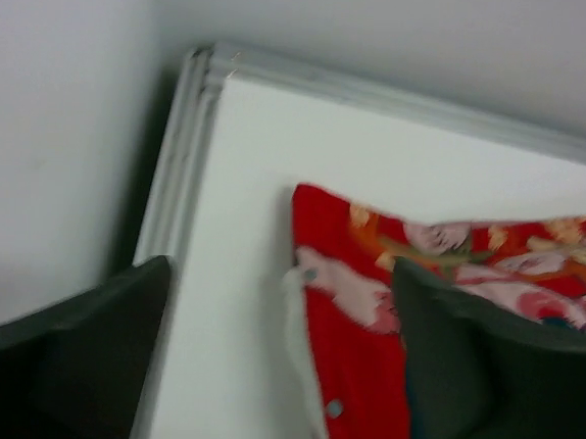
Tell me the depth offset from point 64,158 to point 560,58. No need to be exact. Tell me briefly.

About 19 cm further away.

Measure the straight-line distance from point 560,58 to point 47,385. No need to be exact. Tell me briefly.

Straight line: 66 cm.

So which is further, point 90,202 or point 432,287? Tell me briefly.

I think point 90,202.

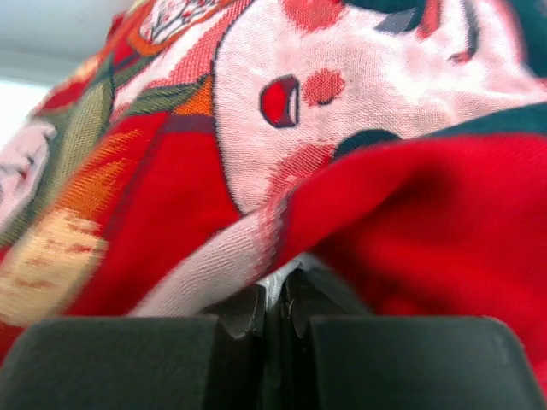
Measure the straight-line distance from point 476,297 to point 88,285. No need to be exact. Tell me briefly.

Straight line: 14 cm.

So which is further, point 93,35 or point 88,285? Tell me briefly.

I think point 93,35.

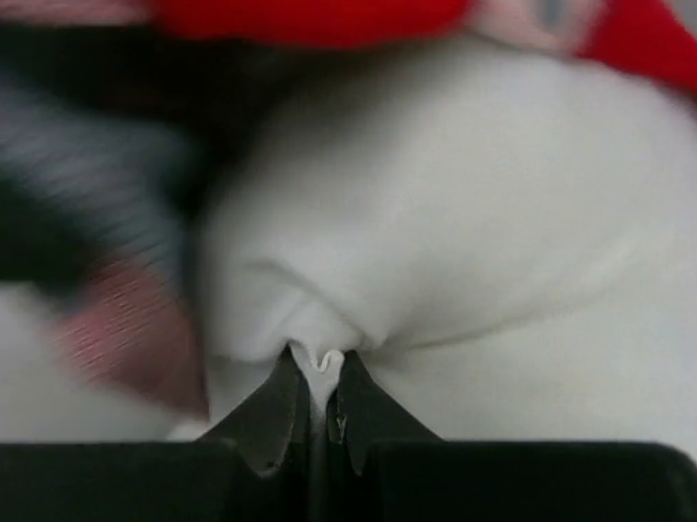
Measure the straight-line distance from point 147,489 to point 335,206. No need to be exact. Tell me briefly.

Straight line: 11 cm.

So which is further, point 25,399 or point 640,511? Tell me briefly.

I think point 25,399.

